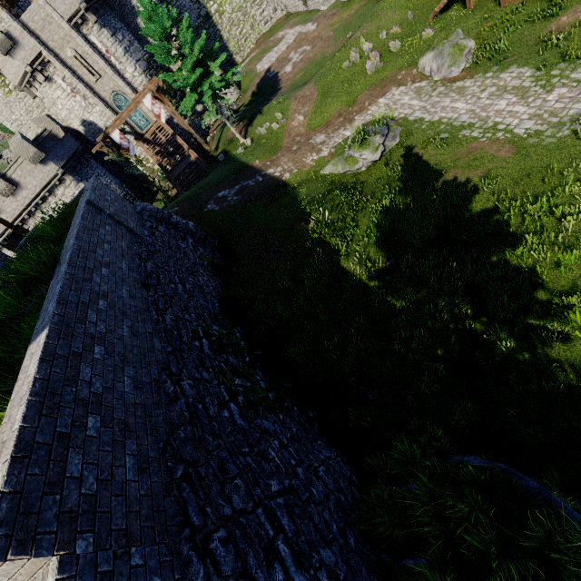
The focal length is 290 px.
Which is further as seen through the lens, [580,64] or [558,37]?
[558,37]

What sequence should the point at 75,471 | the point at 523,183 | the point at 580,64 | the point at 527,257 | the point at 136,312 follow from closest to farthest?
the point at 75,471, the point at 136,312, the point at 527,257, the point at 523,183, the point at 580,64

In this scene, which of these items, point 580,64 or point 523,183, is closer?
point 523,183

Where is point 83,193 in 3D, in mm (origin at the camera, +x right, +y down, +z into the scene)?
(-7843, -3671, 11031)

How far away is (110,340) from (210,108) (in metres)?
23.0

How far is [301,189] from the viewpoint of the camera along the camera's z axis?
16703mm

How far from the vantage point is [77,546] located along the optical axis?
2.94m

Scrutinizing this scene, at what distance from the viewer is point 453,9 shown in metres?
17.5

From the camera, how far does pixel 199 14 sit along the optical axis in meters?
37.2

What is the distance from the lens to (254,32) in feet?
131

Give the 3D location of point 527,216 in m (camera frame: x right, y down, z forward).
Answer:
(7.39, -2.30, 9.04)

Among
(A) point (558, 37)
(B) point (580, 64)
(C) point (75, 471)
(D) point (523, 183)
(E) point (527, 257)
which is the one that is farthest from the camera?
(A) point (558, 37)

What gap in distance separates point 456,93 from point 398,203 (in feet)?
24.4

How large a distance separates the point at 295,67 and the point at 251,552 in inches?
1425

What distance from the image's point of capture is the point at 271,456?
6020 mm

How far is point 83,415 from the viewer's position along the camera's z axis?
4.04 m

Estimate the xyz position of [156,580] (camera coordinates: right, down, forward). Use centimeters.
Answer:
(-150, 324, 325)

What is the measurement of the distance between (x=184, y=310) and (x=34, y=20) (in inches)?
1324

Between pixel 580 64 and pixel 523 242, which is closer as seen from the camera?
pixel 523 242

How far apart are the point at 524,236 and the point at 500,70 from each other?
31.0ft

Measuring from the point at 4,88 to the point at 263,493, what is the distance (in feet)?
139

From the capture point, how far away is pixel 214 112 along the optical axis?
2208 centimetres

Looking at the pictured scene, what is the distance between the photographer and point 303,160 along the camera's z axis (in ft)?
61.5
